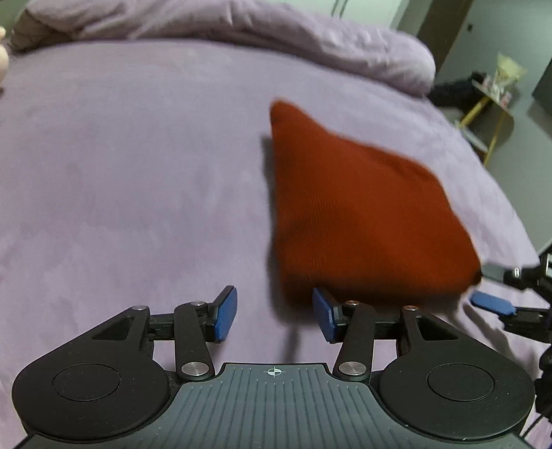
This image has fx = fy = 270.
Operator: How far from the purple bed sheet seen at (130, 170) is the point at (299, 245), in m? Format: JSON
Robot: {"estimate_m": 0.200}
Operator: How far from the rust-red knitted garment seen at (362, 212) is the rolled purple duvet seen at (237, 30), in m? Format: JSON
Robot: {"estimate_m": 0.755}
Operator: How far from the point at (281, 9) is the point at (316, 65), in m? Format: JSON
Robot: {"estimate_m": 0.220}
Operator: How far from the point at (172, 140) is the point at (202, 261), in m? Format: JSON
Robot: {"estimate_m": 0.180}
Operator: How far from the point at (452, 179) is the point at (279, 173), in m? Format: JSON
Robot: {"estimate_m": 0.400}
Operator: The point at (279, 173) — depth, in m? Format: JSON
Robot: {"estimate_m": 0.256}
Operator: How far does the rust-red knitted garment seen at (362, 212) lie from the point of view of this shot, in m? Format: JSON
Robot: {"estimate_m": 0.210}
